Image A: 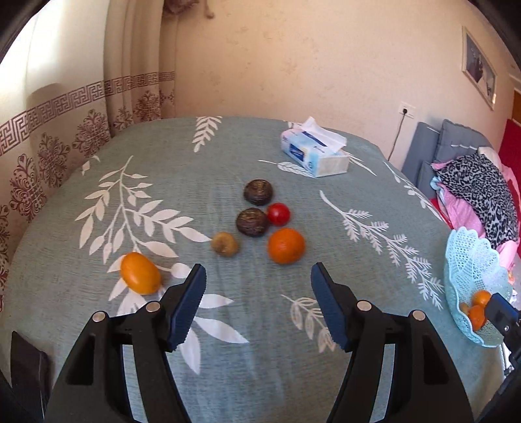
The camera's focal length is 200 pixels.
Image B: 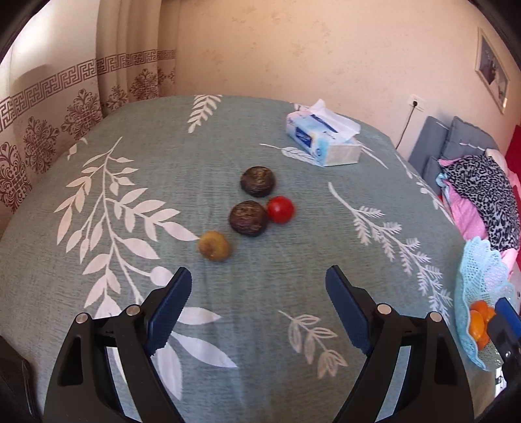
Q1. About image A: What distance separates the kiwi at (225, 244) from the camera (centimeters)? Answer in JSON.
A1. {"estimate_cm": 20.1}

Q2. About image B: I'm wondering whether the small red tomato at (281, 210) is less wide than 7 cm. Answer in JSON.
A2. {"estimate": true}

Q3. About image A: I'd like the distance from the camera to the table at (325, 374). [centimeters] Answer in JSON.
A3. {"estimate_cm": 12.5}

